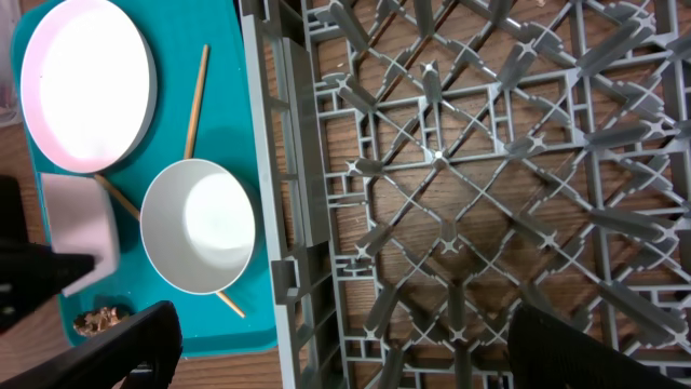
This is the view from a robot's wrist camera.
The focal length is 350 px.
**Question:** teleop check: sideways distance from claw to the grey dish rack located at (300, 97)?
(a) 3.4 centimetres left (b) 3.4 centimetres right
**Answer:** (a)

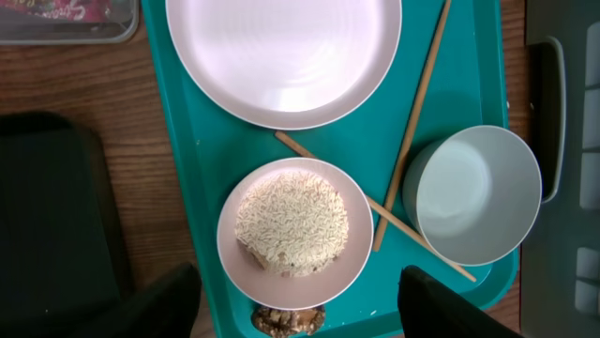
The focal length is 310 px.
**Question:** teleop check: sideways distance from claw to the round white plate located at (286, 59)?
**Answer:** 1.2 centimetres left.

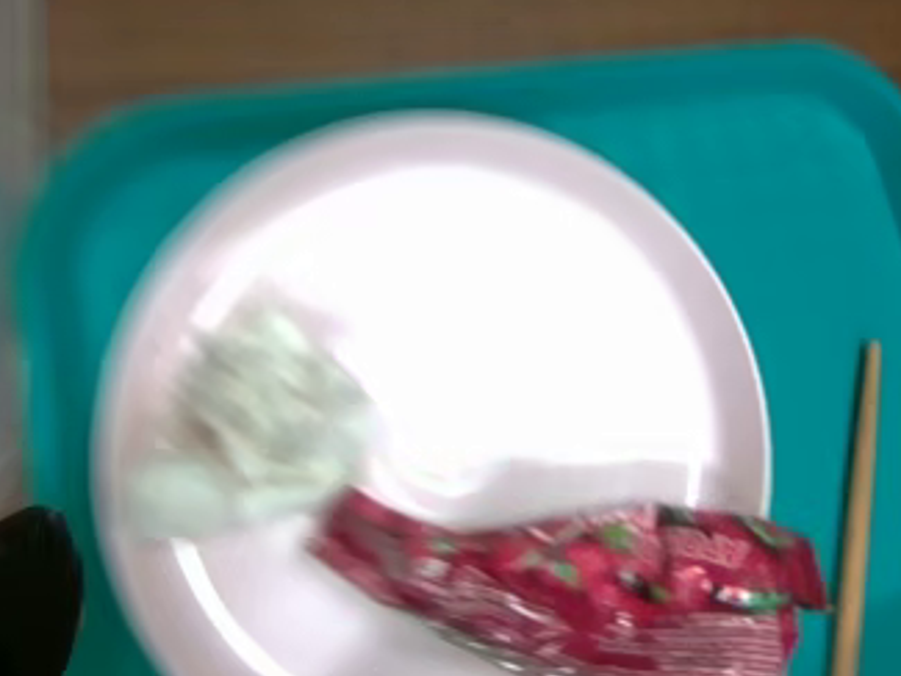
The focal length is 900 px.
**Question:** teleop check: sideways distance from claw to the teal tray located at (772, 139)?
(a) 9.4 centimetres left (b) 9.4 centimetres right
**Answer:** (b)

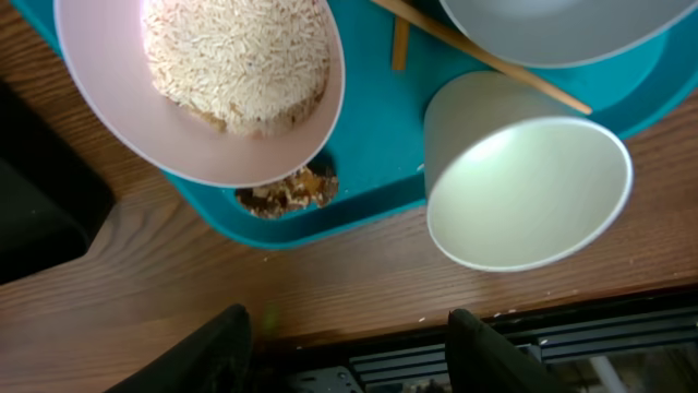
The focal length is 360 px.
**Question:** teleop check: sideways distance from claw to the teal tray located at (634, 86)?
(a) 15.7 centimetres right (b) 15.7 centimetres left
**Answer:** (a)

